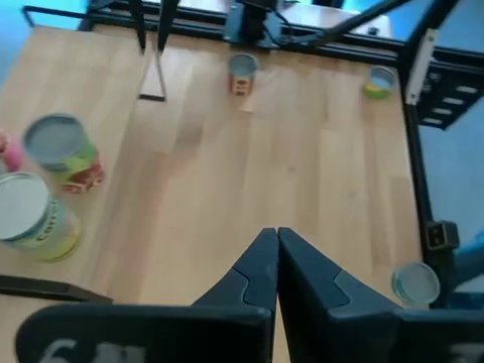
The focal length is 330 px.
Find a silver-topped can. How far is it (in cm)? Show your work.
Location: (17, 216)
Opposite edges: (14, 247), (41, 180)
Size in pixels = sqrt((41 - 14)^2 + (247 - 180)^2) = 72 px
Physical size ≈ 6.7 cm
Depth = focal length * physical size / size in pixels = 330 * 6.7 / 72 = 30.7 cm
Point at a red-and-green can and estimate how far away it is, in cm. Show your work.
Location: (55, 141)
Opposite edges: (36, 120), (100, 184)
Size in pixels = sqrt((100 - 36)^2 + (184 - 120)^2) = 91 px
Physical size ≈ 10.2 cm
Depth = focal length * physical size / size in pixels = 330 * 10.2 / 91 = 37.0 cm
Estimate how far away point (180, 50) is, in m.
0.732
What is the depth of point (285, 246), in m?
0.089
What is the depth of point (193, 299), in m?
0.510
